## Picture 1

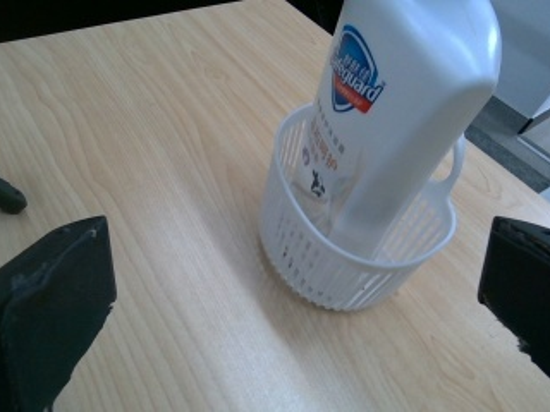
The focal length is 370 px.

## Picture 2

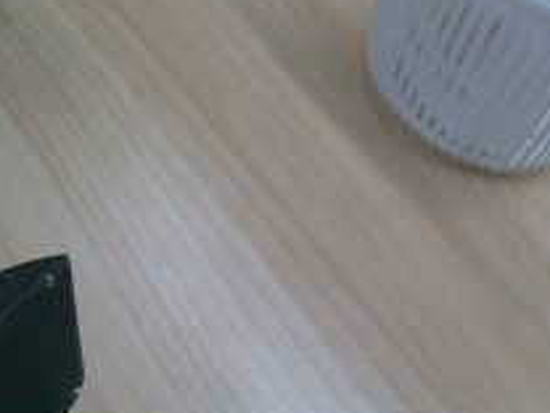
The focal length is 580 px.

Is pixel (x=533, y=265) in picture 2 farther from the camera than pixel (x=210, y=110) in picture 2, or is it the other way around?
Out of pixel (x=533, y=265) in picture 2 and pixel (x=210, y=110) in picture 2, the one further from the camera is pixel (x=210, y=110) in picture 2.

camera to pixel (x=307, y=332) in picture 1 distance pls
The estimated depth of pixel (x=307, y=332) in picture 1 from the camera is 0.267 meters.

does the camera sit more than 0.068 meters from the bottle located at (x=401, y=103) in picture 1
Yes.

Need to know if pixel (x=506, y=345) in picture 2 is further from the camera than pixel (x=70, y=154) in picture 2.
No.

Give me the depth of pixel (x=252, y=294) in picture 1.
Pixel (x=252, y=294) in picture 1 sits 0.279 meters from the camera.

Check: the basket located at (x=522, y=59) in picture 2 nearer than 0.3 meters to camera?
Yes.

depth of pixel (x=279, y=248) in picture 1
In camera coordinates, pixel (x=279, y=248) in picture 1 has a depth of 0.261 meters.

